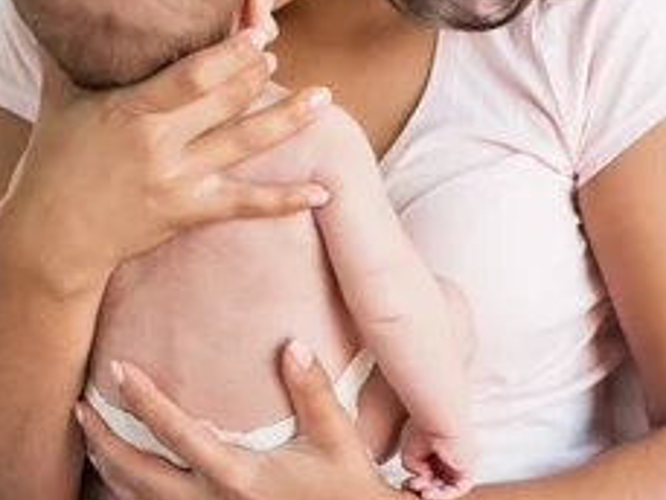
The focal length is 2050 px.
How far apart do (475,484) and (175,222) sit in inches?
10.5

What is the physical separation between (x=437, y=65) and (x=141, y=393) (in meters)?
0.34

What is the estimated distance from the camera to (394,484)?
1324 millimetres

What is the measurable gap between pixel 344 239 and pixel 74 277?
17 centimetres

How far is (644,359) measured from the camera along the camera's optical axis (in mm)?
1375

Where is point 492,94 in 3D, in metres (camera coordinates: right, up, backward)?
(0.11, 0.11, -1.39)

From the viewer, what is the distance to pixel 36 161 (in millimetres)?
1288

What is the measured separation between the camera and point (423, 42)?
1.43 meters

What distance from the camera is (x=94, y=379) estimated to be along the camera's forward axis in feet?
4.22

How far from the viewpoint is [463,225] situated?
4.36ft

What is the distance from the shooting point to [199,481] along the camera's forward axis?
1.24m

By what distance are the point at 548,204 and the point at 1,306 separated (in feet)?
1.19

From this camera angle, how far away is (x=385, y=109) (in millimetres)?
1413

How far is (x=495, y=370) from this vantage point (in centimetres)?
136

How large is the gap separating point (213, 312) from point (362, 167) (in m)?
0.12

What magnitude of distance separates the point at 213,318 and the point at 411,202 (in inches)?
7.6

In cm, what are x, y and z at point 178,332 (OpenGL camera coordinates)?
(-9, -5, -123)

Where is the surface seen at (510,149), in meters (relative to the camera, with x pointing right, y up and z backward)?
(0.12, 0.07, -1.37)
